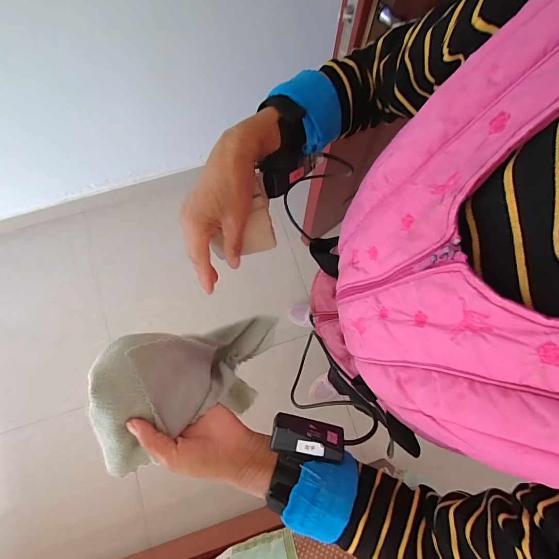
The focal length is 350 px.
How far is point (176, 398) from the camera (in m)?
0.409
